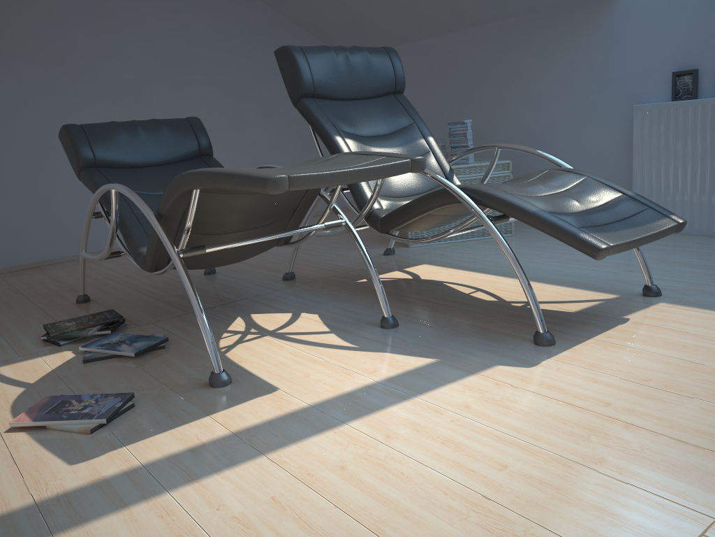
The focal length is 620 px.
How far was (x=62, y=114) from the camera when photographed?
4.66 metres

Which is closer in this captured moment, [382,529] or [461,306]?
[382,529]

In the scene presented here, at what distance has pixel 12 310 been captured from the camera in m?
3.40

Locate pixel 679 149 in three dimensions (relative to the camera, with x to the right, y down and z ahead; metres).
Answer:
(1.94, -0.72, 3.72)

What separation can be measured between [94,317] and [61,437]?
3.79ft

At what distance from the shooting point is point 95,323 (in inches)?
109

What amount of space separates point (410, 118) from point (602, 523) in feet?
8.47

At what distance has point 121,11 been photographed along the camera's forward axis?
483cm

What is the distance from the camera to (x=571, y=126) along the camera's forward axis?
4.39 metres

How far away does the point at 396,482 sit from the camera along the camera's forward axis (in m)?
1.42

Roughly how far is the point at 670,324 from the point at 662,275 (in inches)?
29.7

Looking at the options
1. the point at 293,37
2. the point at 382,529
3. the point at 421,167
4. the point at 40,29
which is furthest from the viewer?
the point at 293,37

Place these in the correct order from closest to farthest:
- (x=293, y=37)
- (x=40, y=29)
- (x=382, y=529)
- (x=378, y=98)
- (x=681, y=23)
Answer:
(x=382, y=529)
(x=378, y=98)
(x=681, y=23)
(x=40, y=29)
(x=293, y=37)

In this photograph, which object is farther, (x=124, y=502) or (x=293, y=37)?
(x=293, y=37)

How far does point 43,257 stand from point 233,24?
2.53 meters

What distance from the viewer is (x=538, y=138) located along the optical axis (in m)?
4.62

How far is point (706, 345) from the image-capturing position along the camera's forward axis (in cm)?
205

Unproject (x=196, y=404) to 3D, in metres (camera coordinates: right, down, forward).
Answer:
(-0.51, 0.43, 1.95)

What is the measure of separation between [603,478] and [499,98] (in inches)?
155

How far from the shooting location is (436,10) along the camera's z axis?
15.8 feet

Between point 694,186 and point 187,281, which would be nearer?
point 187,281

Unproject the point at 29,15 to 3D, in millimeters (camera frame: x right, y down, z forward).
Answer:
(-2357, -1815, 4453)

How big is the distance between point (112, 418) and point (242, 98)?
418cm
